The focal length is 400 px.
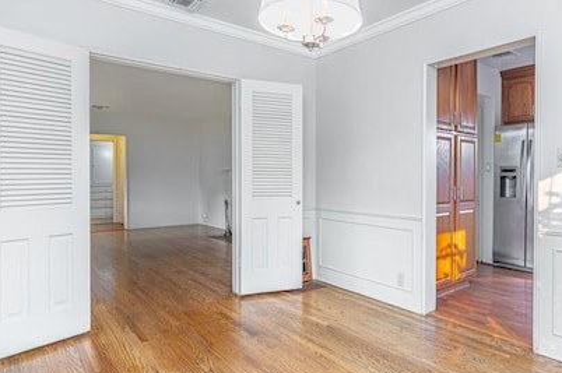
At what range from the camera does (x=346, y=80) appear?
4250 millimetres

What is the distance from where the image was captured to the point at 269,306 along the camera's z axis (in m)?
3.78

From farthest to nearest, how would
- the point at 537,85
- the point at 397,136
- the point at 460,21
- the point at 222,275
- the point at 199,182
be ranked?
1. the point at 199,182
2. the point at 222,275
3. the point at 397,136
4. the point at 460,21
5. the point at 537,85

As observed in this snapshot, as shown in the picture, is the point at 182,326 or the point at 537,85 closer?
the point at 537,85

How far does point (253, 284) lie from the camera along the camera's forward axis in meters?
4.15

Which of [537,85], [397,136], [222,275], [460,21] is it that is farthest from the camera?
[222,275]

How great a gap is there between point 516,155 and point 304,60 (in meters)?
3.00

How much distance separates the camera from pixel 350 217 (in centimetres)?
420

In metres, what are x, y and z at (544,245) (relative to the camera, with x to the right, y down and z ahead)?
(1.80, 0.40, 2.56)

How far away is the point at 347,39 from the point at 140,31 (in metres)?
2.00

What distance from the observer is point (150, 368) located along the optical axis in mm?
2631

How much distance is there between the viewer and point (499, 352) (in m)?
2.62

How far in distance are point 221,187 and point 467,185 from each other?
20.7ft

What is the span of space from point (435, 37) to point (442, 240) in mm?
2021

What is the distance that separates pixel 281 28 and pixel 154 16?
6.69ft

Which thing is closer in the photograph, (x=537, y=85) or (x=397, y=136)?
(x=537, y=85)

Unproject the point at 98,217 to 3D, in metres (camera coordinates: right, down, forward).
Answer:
(-4.46, 0.76, 10.49)

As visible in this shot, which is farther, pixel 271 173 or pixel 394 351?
pixel 271 173

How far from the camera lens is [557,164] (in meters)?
2.50

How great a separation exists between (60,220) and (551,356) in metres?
3.57

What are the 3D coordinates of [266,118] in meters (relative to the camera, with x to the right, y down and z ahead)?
(-0.13, -0.71, 4.15)

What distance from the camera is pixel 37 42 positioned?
2961mm

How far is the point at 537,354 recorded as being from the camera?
256 centimetres
